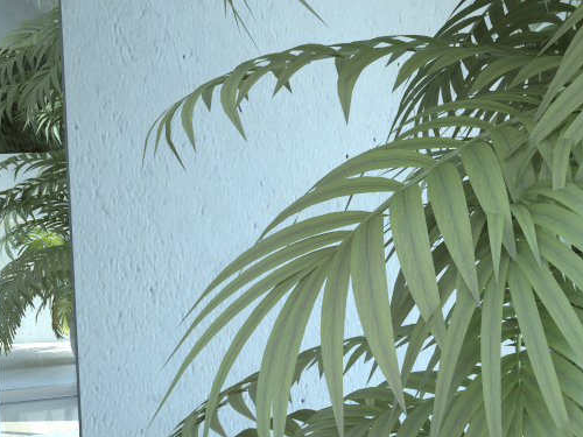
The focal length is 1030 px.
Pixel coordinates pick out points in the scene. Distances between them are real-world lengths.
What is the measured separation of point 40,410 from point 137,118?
0.50 m

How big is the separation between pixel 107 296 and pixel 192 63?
0.41 meters

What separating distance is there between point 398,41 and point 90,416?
43.3 inches

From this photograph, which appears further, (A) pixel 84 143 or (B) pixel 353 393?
(A) pixel 84 143

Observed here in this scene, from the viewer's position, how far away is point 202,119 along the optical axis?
1.75 metres

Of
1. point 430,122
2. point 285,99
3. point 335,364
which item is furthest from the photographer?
point 285,99

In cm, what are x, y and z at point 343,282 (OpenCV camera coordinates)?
(3, 3, 50)

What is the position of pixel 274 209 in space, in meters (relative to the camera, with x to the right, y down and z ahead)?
(-0.03, -0.02, 1.79)

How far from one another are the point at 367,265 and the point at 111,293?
124 cm

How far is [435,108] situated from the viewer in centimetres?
64

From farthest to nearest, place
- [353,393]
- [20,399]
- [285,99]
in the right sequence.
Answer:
[285,99]
[20,399]
[353,393]

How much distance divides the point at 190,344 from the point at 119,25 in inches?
21.2

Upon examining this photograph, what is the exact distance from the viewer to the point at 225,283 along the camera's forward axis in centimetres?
176

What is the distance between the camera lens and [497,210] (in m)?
0.52

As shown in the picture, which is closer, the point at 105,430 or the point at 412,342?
the point at 412,342

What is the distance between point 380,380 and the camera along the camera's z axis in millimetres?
1868

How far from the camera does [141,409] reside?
67.6 inches

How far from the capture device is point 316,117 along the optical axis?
71.5 inches

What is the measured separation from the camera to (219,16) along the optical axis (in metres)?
1.75

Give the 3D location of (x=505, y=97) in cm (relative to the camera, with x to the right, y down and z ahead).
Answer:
(14, -8, 65)

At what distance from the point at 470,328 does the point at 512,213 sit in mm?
66

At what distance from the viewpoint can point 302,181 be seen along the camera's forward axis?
71.3 inches

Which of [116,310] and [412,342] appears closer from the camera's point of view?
[412,342]
